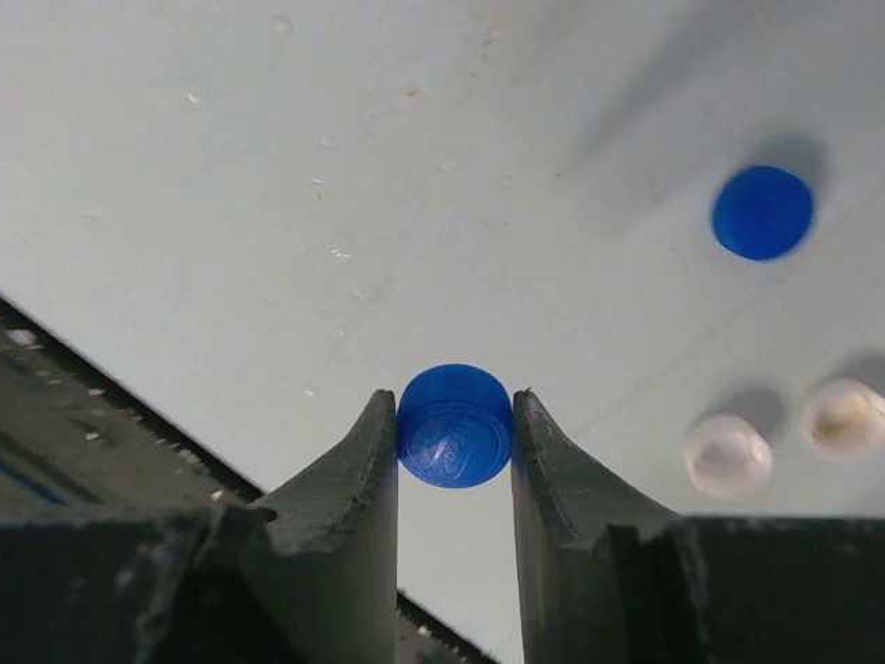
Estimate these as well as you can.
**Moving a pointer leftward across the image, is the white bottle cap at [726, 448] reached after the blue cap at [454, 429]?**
no

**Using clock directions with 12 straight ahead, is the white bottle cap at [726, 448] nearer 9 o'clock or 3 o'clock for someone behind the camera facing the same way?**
3 o'clock

